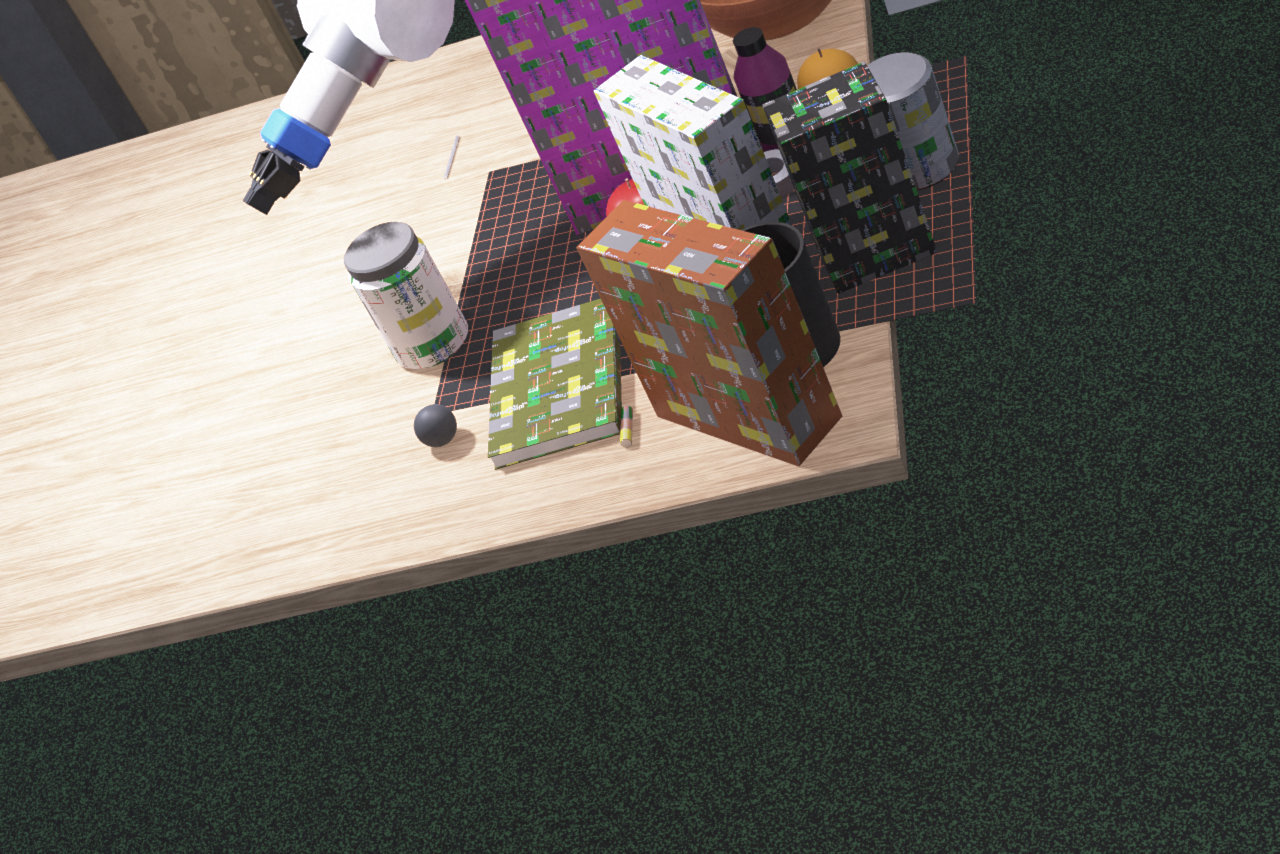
Input: Tell me the width of the jar at x=405, y=295 in the real world. Give it in metres.
Output: 0.08
Input: Tell me how long the jar at x=405, y=295 is, end to end. Give it in metres.
Output: 0.14
